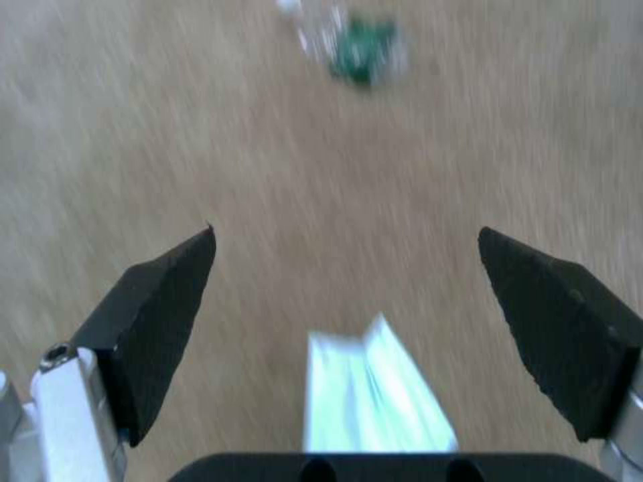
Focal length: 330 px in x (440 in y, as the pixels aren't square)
What depth does the camera see the tissue near (375, 394) at? No need to be exact. Spell it out.
Answer:
Twenty-three centimetres.
Now find how far the spot at pixel (414, 116) is from the tissue near (375, 394). No need to be exact. Spell it out.
Answer:
Twenty-five centimetres.
which is nearer, the spot at pixel (445, 98) or the spot at pixel (475, 387)
Answer:
The spot at pixel (475, 387).
Find the depth of the spot at pixel (68, 302). No need to be exact. Spell it out.
Answer:
Twenty-nine centimetres.
So how far away from us is the spot at pixel (591, 356) in this picture? No need to be exact. Spell it out.
Answer:
Eight centimetres.
What depth would a depth sensor at the camera report for the spot at pixel (104, 35)? No need to be exact. Spell it out.
Answer:
Forty-two centimetres.
